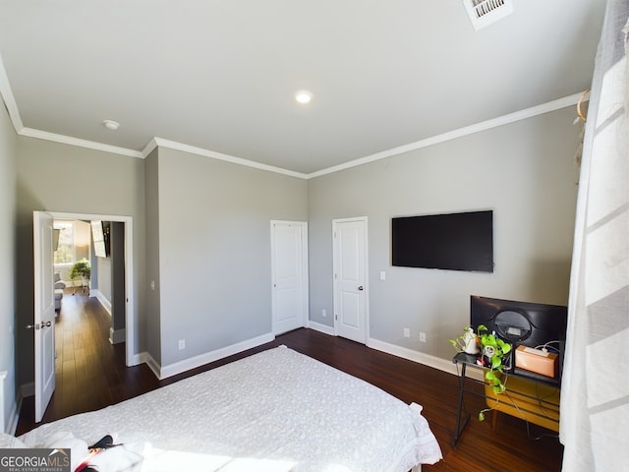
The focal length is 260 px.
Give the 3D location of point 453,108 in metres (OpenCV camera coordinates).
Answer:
(1.33, -1.22, 2.48)

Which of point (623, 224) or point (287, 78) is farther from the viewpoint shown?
point (287, 78)

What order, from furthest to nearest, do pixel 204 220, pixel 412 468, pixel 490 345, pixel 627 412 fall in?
pixel 204 220, pixel 490 345, pixel 412 468, pixel 627 412

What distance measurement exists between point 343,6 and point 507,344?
97.2 inches

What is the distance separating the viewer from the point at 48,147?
287 cm

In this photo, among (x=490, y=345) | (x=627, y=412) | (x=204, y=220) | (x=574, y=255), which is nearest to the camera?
(x=627, y=412)

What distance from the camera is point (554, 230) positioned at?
2.39 meters

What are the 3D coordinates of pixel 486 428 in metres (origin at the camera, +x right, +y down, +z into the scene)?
(1.45, 1.62, 2.17)

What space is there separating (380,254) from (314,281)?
58.4 inches

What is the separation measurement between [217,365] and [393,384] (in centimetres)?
218

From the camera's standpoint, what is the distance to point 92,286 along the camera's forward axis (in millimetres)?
7953

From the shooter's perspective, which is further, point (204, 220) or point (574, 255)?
point (204, 220)

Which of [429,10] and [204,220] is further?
[204,220]

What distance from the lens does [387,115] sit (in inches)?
103

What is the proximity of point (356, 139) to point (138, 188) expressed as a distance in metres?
2.95

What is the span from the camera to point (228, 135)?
3.00 meters

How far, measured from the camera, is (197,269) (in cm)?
335

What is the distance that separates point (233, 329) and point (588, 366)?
3.60 m

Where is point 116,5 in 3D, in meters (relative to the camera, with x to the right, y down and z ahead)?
(-1.04, -1.21, 1.36)

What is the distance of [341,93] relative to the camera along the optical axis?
2215 millimetres

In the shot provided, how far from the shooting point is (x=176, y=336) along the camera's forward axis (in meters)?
3.14

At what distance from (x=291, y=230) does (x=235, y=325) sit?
1807 millimetres

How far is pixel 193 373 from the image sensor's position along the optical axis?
3.16 m
